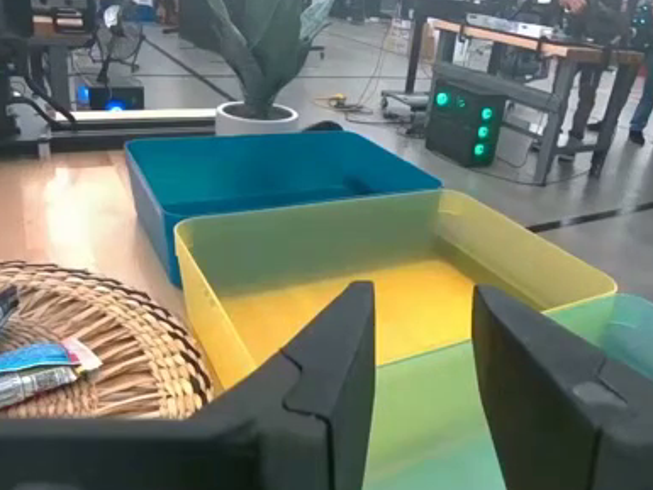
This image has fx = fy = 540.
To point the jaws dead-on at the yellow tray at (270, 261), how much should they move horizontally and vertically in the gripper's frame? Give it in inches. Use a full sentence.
In the gripper's own frame, pointing the fingers straight at the yellow tray at (270, 261) calls for a shift of 3.5 in to the left and 5.0 in down.
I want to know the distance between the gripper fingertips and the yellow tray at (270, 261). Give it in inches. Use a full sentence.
Measured at the fingertips, my distance to the yellow tray at (270, 261) is 13.1 in.
